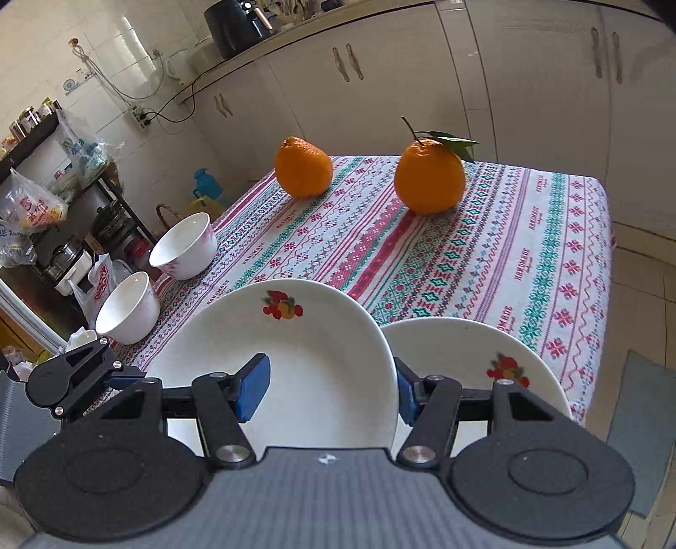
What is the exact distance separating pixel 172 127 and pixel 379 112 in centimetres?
129.0

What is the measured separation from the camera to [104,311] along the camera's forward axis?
1.213 ft

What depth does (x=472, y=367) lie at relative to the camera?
17.5 centimetres

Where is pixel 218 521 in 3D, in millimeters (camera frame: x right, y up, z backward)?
(-19, -39, -36)

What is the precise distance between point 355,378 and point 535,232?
246 mm

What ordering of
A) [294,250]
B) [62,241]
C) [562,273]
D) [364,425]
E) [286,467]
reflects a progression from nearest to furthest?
[286,467]
[364,425]
[562,273]
[294,250]
[62,241]

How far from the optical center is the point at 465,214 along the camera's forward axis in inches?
12.64

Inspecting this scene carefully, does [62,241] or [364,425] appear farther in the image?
[62,241]

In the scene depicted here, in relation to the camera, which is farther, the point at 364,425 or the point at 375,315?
the point at 375,315

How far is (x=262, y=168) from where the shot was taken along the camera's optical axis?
65.95 inches

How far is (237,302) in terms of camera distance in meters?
0.195

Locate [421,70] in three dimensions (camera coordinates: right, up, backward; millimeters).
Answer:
(262, 633, -805)

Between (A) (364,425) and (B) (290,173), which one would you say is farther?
(B) (290,173)

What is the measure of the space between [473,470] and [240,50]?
5.084ft

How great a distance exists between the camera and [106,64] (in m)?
1.134

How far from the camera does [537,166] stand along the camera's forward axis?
80.8 cm

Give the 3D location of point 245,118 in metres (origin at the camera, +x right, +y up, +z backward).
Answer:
(-0.465, 0.805, -1.432)

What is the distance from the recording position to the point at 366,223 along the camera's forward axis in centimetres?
36.4

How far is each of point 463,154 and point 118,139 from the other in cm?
183.7

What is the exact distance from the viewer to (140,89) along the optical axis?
1.337 meters

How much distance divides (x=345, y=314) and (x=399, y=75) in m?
0.986

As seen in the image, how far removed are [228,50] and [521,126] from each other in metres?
1.237

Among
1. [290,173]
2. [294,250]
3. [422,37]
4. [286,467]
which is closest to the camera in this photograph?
[286,467]
